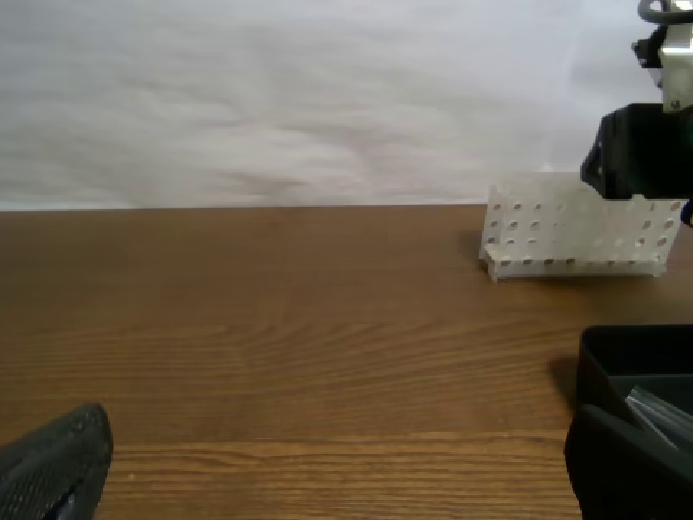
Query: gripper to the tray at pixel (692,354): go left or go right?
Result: Right
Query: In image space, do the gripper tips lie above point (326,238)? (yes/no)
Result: No
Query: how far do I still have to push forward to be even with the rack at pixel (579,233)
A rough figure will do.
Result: 35 centimetres
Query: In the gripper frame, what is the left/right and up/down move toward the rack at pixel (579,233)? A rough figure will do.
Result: Right: 23 centimetres; down: 10 centimetres
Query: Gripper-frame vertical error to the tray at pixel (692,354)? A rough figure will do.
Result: Down: 14 centimetres
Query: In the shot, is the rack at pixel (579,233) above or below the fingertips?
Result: Above
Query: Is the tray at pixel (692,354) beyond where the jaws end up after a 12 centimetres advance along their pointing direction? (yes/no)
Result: Yes
